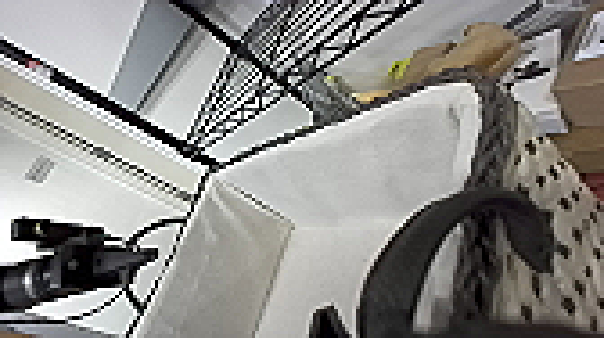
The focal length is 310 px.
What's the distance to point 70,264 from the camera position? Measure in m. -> 0.329 meters or so.
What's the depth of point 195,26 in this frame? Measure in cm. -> The camera is 67.4 centimeters from point 195,26.
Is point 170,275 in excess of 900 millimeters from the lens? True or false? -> False.
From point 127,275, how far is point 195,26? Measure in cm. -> Just about 53.6 centimeters.
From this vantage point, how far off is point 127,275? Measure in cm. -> Around 35.4 centimeters.
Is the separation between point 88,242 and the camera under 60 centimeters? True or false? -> True.
